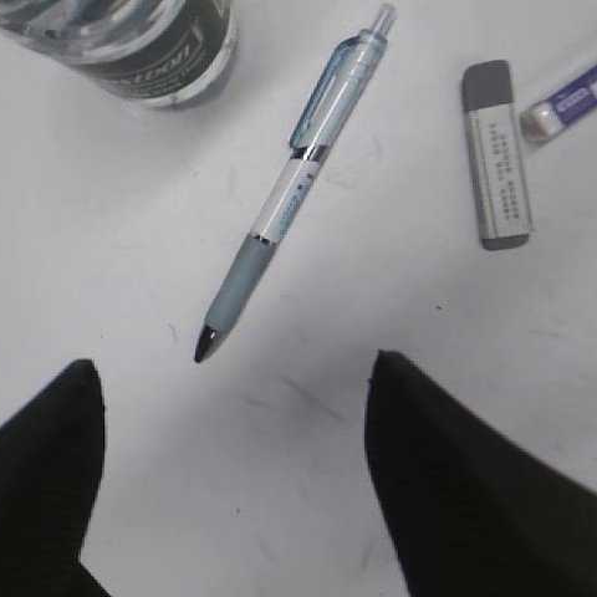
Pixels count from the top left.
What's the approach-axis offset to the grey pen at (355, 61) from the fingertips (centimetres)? about 13.1 cm
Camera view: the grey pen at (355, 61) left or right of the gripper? right
